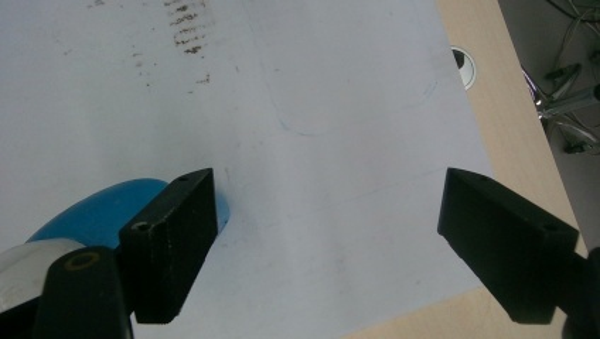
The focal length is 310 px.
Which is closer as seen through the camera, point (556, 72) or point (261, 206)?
point (261, 206)

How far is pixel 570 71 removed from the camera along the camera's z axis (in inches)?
40.23

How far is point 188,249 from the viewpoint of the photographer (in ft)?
0.261

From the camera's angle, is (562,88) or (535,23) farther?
(535,23)

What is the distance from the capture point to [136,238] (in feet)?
0.211

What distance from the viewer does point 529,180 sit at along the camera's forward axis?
34.6cm

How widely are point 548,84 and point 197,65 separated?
4.159 ft

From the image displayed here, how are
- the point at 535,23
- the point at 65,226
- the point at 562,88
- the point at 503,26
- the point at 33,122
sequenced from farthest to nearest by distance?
the point at 535,23
the point at 562,88
the point at 503,26
the point at 33,122
the point at 65,226

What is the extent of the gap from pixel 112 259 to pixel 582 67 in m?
1.500

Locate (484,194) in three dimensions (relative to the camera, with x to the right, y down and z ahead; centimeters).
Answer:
(5.0, 0.7, 8.2)

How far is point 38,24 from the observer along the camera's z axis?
295 millimetres

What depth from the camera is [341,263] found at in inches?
11.82

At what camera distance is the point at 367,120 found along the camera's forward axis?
1.035 ft

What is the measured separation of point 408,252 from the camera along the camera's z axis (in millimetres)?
307

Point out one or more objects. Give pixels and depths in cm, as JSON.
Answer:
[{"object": "bottle", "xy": [92, 215], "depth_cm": 11.9}]

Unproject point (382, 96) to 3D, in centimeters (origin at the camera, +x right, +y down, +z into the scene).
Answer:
(8.7, -7.5, 31.9)

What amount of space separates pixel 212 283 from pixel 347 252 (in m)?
0.131

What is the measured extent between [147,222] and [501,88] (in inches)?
16.06
